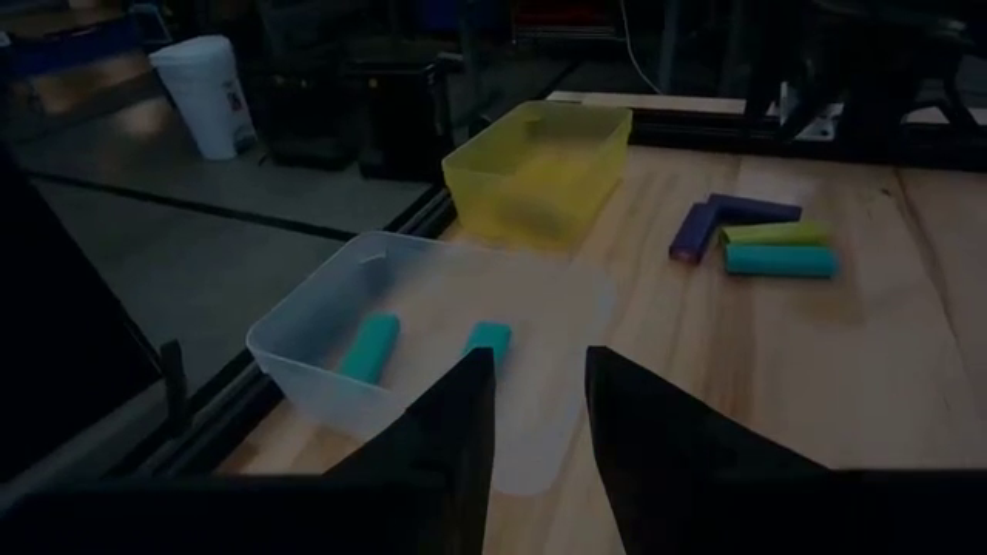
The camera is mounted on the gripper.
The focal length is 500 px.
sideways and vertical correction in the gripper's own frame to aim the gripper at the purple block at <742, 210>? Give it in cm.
20.4cm to the right, 3.4cm down
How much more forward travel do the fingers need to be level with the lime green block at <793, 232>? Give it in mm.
~290mm
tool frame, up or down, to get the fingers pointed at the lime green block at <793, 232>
down
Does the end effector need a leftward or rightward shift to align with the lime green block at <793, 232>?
right
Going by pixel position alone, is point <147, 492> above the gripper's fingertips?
no
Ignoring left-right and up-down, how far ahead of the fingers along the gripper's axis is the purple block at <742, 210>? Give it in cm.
~33.5cm
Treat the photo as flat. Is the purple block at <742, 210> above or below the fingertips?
above
